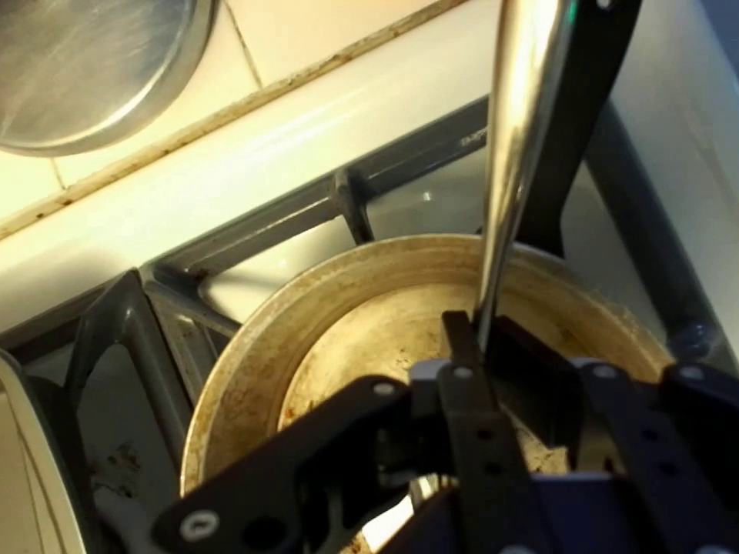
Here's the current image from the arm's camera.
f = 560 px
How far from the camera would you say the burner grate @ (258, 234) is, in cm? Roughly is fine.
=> about 27 cm
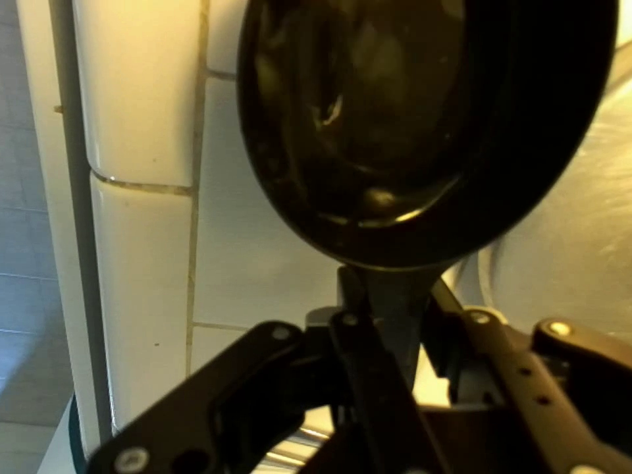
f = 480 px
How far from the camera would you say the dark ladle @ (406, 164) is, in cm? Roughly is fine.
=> about 16 cm
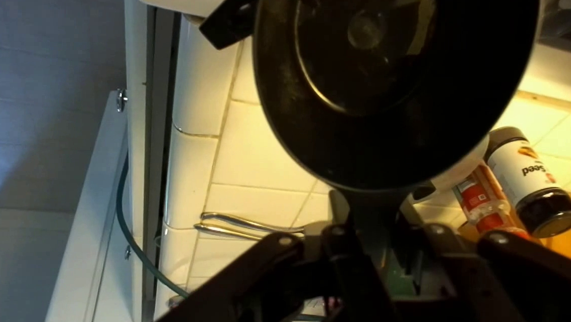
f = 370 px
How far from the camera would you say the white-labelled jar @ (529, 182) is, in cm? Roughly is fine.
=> about 33 cm
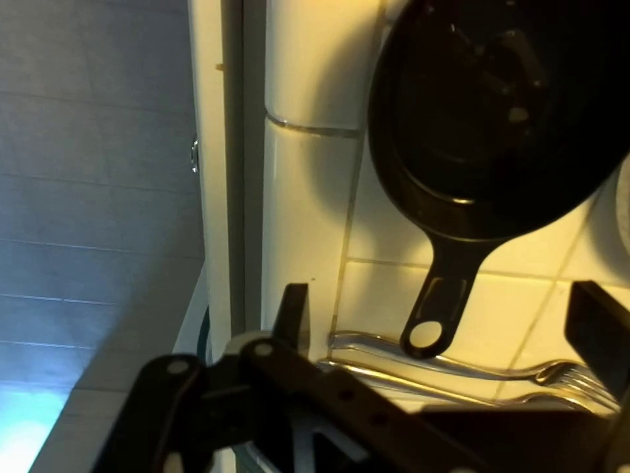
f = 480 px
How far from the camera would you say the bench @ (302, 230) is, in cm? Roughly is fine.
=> about 23 cm
